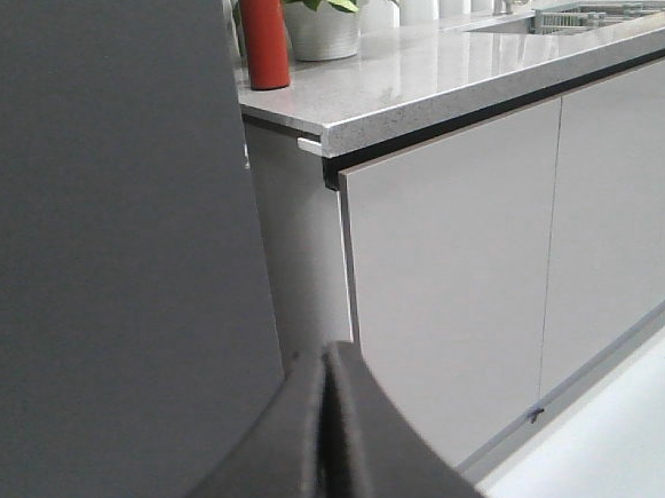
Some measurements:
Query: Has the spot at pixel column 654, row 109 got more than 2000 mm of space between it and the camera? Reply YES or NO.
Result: NO
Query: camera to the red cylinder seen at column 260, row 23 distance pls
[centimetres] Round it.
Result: Roughly 84 cm
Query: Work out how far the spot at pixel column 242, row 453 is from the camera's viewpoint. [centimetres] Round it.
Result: Roughly 8 cm
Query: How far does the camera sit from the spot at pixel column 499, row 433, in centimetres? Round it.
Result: Roughly 123 cm
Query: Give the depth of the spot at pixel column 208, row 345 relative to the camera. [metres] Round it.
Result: Roughly 0.59 m
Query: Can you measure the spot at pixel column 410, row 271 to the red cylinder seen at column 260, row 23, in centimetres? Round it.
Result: Roughly 44 cm
